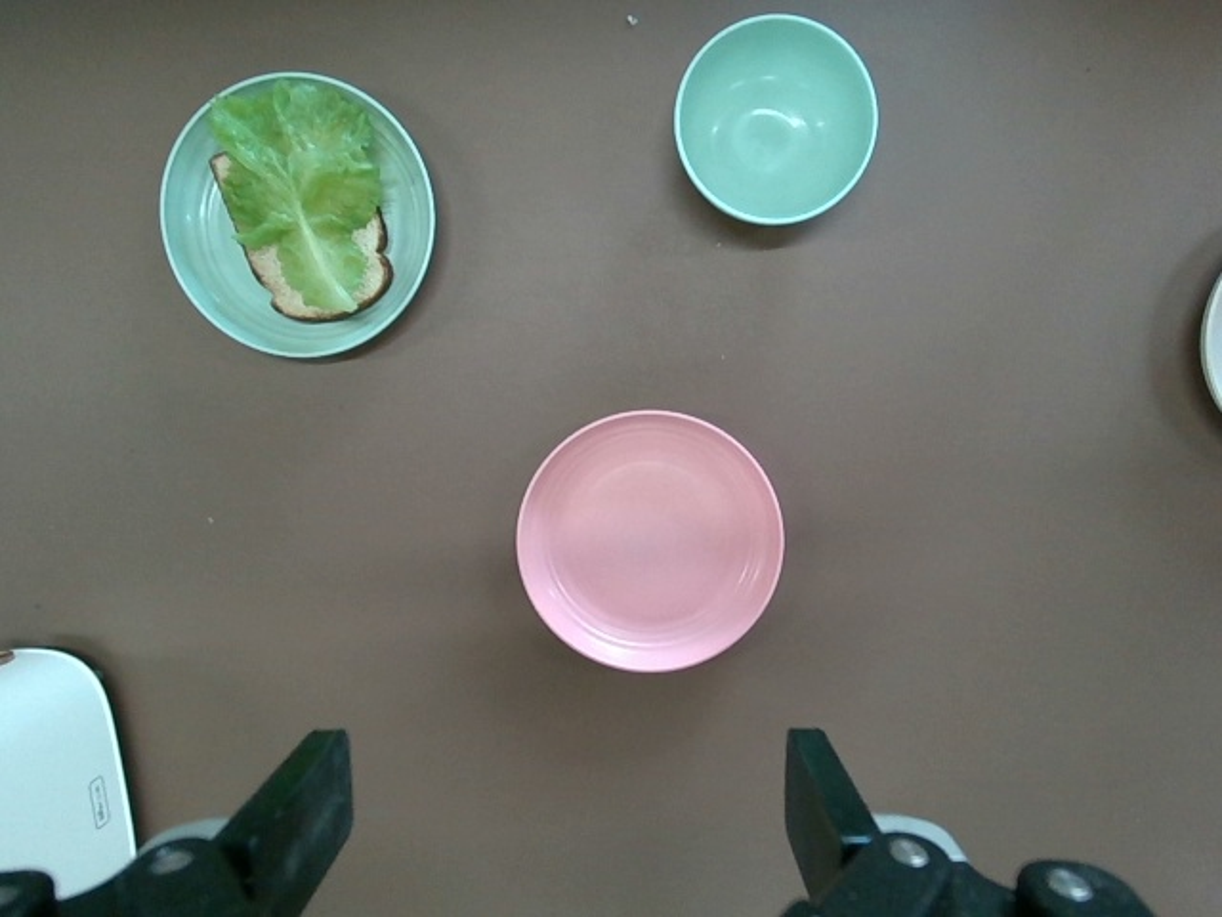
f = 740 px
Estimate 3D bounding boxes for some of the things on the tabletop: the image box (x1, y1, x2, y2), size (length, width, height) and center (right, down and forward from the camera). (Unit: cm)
green bowl: [674, 13, 878, 225], [13.5, 13.5, 3.6], [11.4, -23.6, 52.2] cm
light green plate: [160, 73, 435, 357], [19.9, 19.8, 2.0], [-22.9, -17.6, 54.6] cm
pink plate: [517, 411, 783, 672], [19.1, 19.0, 2.3], [3.0, 6.1, 55.8] cm

